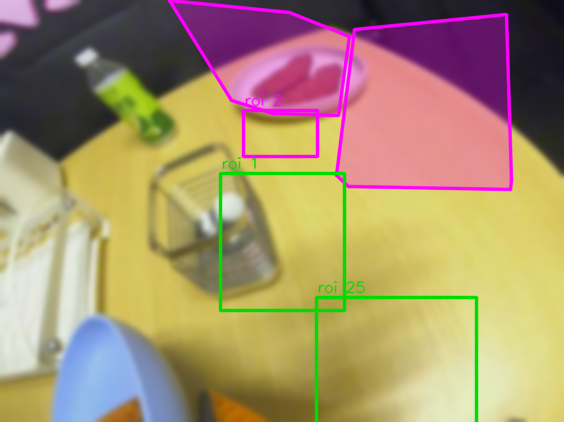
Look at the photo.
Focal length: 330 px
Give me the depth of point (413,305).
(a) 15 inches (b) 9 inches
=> b
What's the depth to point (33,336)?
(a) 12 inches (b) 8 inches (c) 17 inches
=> a
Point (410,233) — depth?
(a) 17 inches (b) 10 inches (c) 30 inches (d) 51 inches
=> b
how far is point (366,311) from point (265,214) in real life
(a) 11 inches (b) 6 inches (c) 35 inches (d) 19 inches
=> b
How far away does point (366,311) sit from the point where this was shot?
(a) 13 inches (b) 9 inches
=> b
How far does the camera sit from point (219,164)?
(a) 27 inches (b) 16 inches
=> b
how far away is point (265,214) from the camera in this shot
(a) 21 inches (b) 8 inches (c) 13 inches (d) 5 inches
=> c
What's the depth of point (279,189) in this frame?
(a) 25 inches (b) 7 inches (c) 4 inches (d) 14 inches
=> d
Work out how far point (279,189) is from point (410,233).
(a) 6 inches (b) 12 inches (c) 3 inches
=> a
